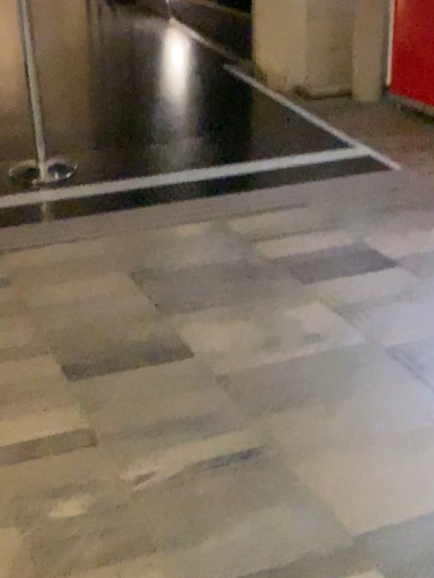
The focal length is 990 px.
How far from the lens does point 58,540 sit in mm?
2457

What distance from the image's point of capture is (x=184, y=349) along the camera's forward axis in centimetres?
342

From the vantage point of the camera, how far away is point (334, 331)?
139 inches

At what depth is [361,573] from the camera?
2295 mm

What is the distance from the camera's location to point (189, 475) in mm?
2707

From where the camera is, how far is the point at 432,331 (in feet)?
11.4

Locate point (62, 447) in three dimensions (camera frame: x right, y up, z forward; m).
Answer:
(-0.45, -0.46, 2.86)

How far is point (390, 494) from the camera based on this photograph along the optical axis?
2593mm

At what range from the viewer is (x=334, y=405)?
3.03 meters

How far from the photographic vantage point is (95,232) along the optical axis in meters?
4.57
